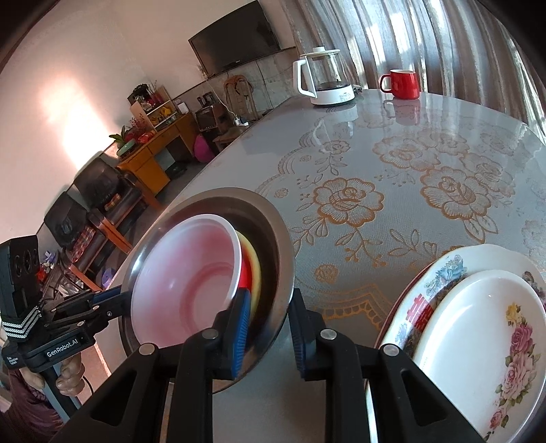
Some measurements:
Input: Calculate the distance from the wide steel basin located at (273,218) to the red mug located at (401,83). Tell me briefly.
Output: 23 in
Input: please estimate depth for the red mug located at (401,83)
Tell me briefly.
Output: 15 in or so.
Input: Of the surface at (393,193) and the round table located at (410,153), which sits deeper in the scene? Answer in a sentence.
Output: The farther one is the round table located at (410,153).
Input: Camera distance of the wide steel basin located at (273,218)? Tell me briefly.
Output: Approximately 6 in.
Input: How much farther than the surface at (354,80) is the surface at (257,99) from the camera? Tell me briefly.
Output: 25 in.
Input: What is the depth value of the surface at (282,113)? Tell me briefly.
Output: 22 in, roughly.
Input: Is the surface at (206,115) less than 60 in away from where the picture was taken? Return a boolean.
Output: False
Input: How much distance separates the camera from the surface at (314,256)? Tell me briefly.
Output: 8 in, roughly.
